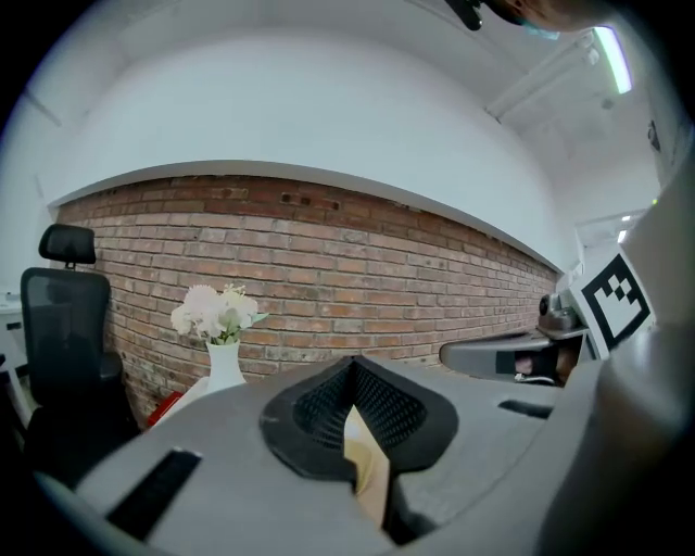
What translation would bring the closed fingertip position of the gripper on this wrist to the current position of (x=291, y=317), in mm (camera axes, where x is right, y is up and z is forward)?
(-218, -99, 465)

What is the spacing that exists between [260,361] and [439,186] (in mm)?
1003

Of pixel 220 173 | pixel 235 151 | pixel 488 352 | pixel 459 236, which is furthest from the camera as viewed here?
pixel 459 236

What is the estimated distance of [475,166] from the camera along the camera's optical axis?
2.187ft

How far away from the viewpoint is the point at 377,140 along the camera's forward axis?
20.84 inches

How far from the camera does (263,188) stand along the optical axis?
0.565 m

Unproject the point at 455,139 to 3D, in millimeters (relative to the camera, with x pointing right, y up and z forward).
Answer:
(584, 750, 645)

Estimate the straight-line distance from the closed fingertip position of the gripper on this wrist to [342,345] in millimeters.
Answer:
552

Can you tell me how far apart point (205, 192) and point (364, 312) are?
82.5cm

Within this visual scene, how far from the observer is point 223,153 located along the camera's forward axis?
0.398 metres

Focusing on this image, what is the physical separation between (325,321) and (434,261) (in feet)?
1.898

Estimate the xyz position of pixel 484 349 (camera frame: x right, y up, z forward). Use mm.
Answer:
(125, -67, 118)

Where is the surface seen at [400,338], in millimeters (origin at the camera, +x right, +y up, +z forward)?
(226, -272, 677)

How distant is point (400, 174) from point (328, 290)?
519 mm

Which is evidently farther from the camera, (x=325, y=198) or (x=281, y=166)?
(x=325, y=198)

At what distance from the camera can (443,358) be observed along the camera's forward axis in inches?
5.98

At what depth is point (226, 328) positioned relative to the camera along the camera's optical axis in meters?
0.215

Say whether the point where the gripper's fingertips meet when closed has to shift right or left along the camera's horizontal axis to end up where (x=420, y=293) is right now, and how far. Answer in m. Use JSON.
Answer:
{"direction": "right", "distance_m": 0.321}

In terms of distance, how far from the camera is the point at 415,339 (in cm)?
69.6

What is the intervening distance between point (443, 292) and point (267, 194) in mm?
903

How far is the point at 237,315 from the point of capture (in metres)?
0.224

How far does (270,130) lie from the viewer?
1.435 feet

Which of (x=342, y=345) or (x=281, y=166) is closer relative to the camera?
(x=281, y=166)

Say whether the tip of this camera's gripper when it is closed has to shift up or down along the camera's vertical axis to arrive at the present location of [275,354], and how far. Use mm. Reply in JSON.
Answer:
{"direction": "down", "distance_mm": 241}

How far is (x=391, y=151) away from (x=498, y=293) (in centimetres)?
109.5

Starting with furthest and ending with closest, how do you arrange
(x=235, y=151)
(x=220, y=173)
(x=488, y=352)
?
1. (x=220, y=173)
2. (x=235, y=151)
3. (x=488, y=352)
